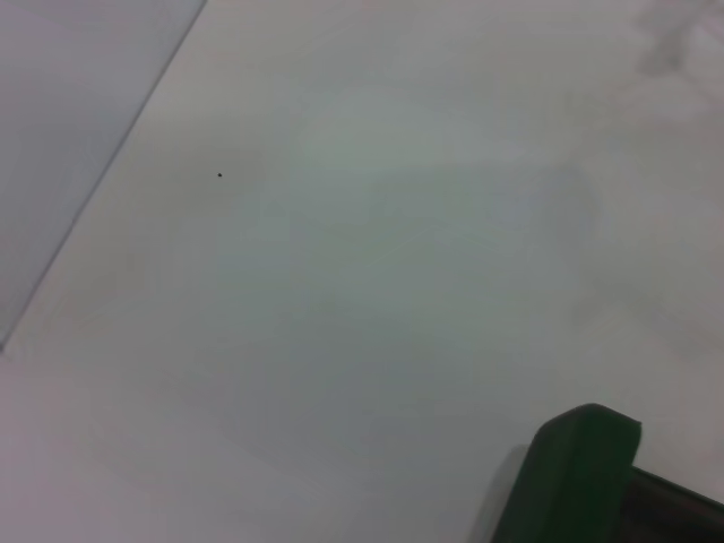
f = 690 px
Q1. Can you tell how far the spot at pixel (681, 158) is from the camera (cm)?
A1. About 33.4 centimetres.

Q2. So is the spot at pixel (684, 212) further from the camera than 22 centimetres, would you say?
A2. yes

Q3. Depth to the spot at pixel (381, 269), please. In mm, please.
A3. It's 347 millimetres away.

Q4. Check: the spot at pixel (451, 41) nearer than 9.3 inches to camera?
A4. no

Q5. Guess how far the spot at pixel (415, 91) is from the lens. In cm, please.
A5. It's 38.5 centimetres away.

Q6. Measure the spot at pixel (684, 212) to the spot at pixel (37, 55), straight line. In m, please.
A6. It's about 0.327 metres.

